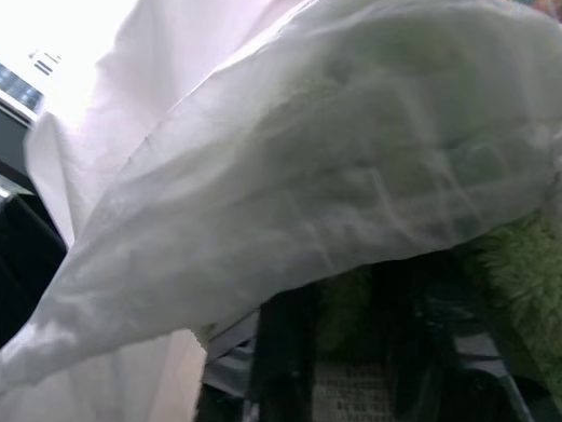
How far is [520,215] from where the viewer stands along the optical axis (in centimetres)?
6.8

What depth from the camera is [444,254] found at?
69mm

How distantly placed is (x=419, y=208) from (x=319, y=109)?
0.021 m

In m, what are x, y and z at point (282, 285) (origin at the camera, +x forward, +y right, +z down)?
(0.066, 0.000, 0.011)

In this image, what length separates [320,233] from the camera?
0.062 meters

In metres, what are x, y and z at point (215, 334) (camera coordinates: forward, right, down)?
(0.066, -0.010, 0.019)

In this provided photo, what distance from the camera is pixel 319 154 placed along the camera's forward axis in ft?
0.201

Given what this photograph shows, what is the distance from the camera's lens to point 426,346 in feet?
0.199

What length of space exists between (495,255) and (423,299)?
0.61 inches

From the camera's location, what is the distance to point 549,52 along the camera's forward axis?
0.071m

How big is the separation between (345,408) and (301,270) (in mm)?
29

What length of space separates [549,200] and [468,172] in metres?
0.016

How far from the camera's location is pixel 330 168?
0.201 ft

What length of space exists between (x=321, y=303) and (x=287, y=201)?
19 millimetres

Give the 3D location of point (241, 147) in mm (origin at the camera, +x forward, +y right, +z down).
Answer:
(64, -6, -9)

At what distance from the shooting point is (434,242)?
0.066 metres

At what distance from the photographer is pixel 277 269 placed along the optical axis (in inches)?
2.53
